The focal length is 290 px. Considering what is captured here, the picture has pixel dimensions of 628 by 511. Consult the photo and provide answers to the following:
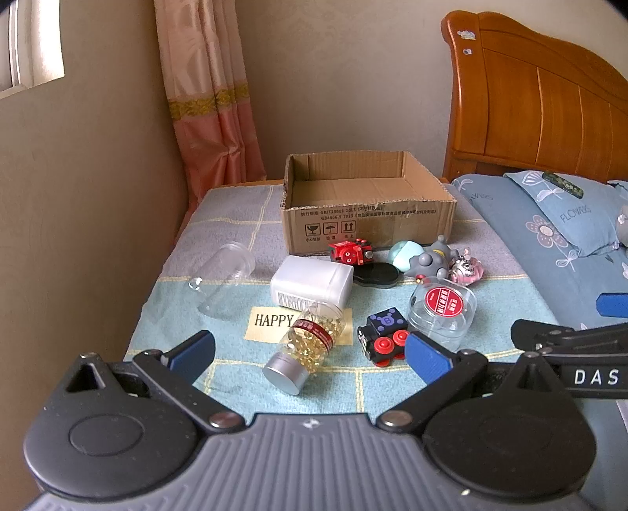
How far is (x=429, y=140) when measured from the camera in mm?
1018

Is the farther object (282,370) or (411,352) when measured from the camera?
(282,370)

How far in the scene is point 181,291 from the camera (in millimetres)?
373

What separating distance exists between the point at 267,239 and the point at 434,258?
256mm

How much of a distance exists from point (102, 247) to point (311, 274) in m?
0.474

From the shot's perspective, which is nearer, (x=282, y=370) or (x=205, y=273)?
(x=282, y=370)

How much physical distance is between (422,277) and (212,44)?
2.353ft

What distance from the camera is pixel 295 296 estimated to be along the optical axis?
322mm

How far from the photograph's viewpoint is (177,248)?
1.466 feet

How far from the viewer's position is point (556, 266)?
0.519m

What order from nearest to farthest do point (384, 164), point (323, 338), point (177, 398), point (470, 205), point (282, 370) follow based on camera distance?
point (177, 398) < point (282, 370) < point (323, 338) < point (470, 205) < point (384, 164)

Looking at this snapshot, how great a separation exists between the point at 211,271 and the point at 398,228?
0.265 meters

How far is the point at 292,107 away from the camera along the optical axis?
97.2 centimetres

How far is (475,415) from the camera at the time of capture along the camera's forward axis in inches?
2.16

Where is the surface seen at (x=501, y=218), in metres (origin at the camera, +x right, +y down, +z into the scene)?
(0.523, -0.124, 0.674)

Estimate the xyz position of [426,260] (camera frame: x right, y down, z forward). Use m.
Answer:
(0.142, -0.005, 0.340)

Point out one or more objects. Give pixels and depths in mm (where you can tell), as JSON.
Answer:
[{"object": "clear empty jar", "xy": [225, 271]}, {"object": "capsule bottle", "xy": [309, 342], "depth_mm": 263}, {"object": "white jar", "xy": [309, 284], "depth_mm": 321}, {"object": "empty cardboard box", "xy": [369, 204], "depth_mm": 377}, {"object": "red toy train", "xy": [349, 251], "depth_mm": 365}, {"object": "red label", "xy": [441, 309], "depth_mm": 281}]

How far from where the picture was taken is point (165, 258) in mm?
768
